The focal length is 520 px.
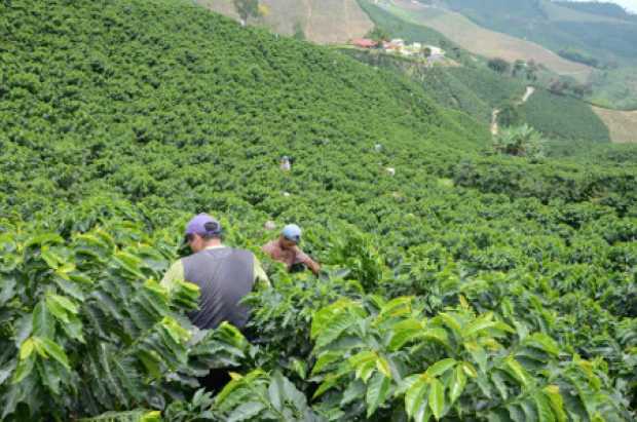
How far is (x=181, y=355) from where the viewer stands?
2303mm

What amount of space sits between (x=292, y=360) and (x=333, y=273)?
36.3 inches

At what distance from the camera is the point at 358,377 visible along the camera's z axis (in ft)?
6.49

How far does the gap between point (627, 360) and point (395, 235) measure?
26.0 feet

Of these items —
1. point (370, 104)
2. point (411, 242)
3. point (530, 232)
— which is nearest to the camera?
point (411, 242)

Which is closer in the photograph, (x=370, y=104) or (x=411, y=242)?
(x=411, y=242)

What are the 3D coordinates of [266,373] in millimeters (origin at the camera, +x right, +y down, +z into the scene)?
(-253, 793, 2553)

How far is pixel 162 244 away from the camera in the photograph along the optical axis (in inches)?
161

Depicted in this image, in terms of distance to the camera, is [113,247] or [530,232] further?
[530,232]

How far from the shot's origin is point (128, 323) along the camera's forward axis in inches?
88.2

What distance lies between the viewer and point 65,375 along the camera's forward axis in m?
1.89

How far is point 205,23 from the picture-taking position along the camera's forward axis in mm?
27172

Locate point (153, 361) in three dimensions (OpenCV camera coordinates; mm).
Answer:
(-732, 670, 2320)

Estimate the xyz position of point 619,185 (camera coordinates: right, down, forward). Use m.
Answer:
(9.74, -0.83, 16.94)

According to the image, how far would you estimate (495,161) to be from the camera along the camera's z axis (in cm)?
2016

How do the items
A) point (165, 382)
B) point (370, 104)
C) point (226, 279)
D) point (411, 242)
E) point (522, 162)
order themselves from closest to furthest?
point (165, 382), point (226, 279), point (411, 242), point (522, 162), point (370, 104)

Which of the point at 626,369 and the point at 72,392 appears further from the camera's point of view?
the point at 626,369

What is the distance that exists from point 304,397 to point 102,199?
403cm

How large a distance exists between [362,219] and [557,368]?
11.4m

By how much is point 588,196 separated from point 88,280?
18.2 meters

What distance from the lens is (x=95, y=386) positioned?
2248 mm

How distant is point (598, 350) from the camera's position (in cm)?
407

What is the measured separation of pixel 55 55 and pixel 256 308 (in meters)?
19.1
